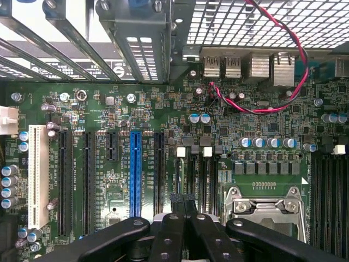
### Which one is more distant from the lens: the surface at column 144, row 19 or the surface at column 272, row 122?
surface at column 272, row 122

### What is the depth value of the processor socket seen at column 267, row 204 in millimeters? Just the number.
192

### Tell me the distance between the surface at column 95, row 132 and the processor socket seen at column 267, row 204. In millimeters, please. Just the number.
167

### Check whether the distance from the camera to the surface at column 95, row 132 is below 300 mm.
Yes

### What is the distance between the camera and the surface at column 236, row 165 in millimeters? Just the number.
189

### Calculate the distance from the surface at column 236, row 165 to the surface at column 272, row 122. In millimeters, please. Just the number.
53

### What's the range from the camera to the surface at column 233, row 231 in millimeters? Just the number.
96

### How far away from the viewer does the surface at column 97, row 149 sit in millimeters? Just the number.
191

